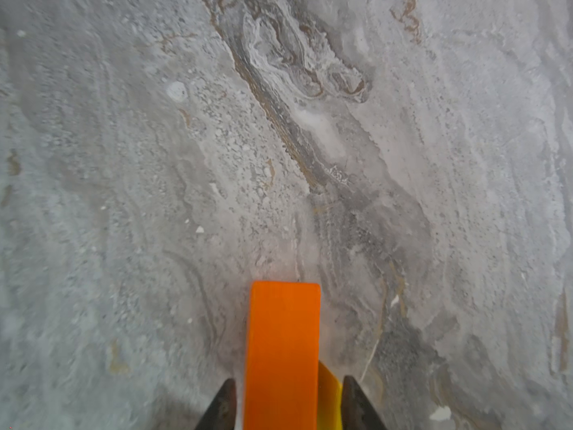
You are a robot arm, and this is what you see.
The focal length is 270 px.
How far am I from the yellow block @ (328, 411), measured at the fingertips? roughly 0.02 m
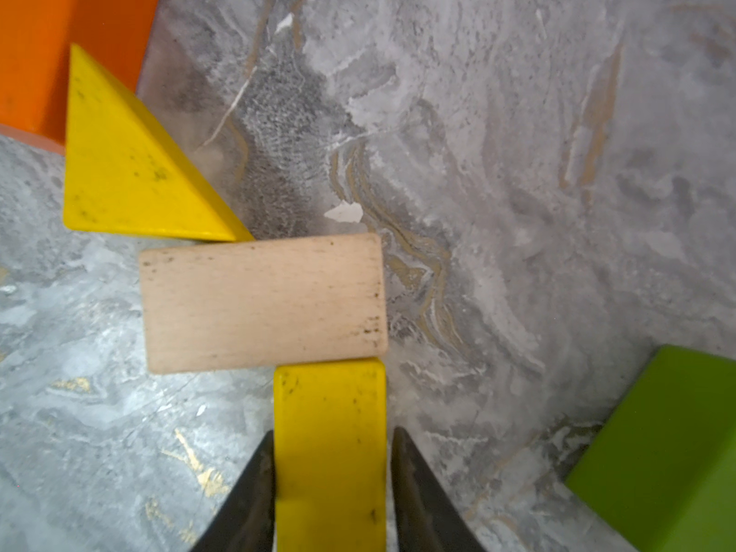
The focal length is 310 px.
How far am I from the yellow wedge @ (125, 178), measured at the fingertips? roughly 0.09 m
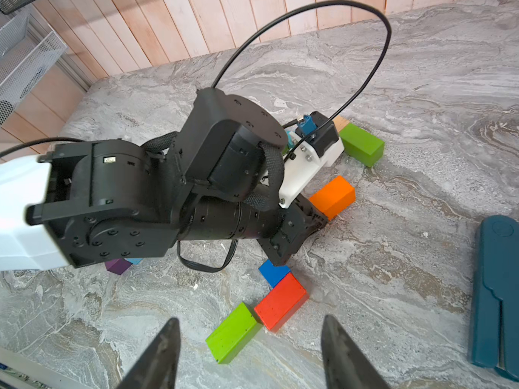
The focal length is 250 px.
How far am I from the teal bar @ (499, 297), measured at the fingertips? roughly 0.27 m
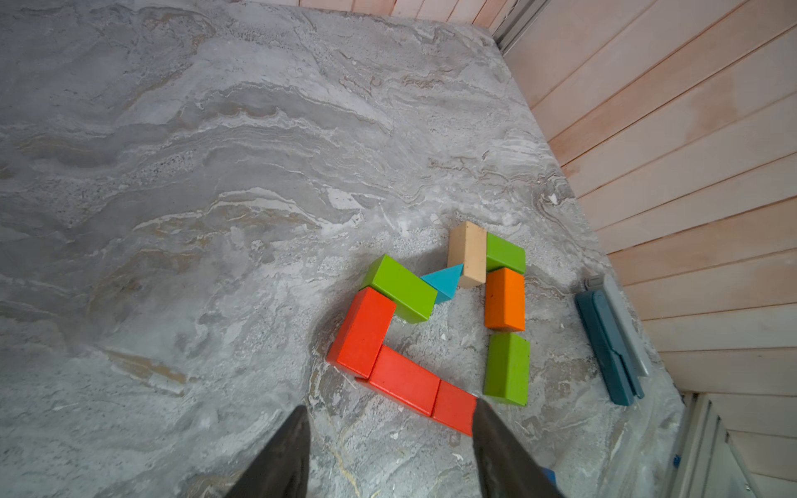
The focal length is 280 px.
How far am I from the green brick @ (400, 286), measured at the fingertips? roughly 0.14 m
